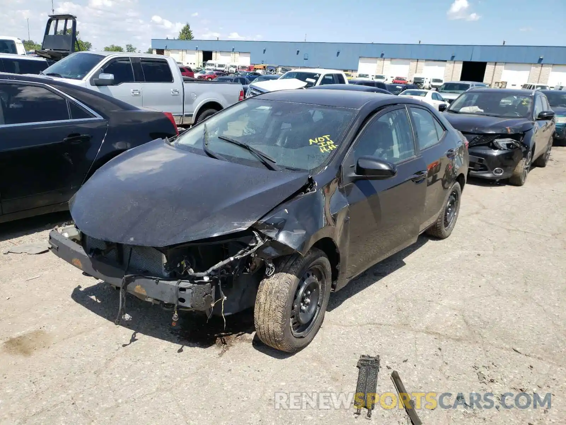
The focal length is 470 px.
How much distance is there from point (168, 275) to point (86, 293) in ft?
4.61

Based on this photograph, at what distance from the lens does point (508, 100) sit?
376 inches

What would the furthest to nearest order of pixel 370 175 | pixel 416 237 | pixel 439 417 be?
pixel 416 237 → pixel 370 175 → pixel 439 417

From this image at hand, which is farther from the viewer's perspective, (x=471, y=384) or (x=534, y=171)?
(x=534, y=171)

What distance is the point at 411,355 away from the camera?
11.2 ft

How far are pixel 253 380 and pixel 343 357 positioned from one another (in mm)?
702

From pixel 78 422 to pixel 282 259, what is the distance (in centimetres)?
149

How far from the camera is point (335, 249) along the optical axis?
11.3ft

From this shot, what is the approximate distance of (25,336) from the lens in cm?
330

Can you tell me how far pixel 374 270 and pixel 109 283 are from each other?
8.87 feet

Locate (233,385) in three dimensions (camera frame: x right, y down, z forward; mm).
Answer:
(-314, 1088, 2943)

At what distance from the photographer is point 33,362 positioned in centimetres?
303

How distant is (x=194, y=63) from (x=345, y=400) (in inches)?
3174

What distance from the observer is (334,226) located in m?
3.31

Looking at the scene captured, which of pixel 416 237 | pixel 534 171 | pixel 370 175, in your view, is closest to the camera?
pixel 370 175

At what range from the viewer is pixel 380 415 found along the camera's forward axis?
111 inches

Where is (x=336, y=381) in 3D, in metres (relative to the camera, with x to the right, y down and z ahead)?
(0.35, 1.11, 3.05)

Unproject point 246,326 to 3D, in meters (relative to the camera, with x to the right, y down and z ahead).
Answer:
(-0.28, 0.88, 3.60)

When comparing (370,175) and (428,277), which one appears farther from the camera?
(428,277)

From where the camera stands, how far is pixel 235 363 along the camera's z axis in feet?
10.3

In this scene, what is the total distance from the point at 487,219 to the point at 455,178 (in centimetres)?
174

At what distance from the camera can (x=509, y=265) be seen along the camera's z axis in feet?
17.0
